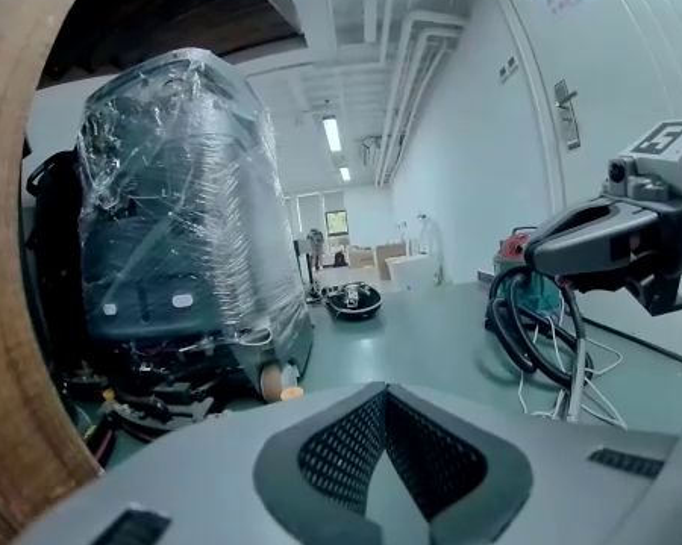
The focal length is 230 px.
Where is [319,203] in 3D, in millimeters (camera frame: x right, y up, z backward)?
(-580, 1736, -5703)

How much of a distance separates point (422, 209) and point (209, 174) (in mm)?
3717

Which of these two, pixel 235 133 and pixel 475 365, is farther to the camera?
pixel 475 365

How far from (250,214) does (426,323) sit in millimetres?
1028

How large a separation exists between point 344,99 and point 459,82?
2.005 m

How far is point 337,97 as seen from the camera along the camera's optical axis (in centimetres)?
299.2

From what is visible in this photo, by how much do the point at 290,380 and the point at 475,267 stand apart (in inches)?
79.09

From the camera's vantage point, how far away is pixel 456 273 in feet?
8.173

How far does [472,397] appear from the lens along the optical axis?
0.550m

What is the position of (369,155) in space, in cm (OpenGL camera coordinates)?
(56.8, 268.7, -485.7)

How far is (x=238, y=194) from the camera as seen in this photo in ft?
1.874

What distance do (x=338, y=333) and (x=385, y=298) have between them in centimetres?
73.3

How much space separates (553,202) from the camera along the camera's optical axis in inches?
33.05

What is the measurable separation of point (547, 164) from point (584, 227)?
1263 mm

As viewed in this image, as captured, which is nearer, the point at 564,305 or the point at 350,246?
the point at 564,305

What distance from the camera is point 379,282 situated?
400.5 cm

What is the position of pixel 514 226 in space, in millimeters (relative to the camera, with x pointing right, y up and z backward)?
(1166, 327, -1259)

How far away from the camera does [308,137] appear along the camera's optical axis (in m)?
4.018

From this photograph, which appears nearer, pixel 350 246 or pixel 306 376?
pixel 306 376

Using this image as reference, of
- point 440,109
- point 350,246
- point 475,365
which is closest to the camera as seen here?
point 475,365

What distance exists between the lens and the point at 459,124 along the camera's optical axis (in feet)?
5.839

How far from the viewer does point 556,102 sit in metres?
0.632

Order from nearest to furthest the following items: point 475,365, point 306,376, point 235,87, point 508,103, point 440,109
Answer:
point 235,87 → point 475,365 → point 306,376 → point 508,103 → point 440,109
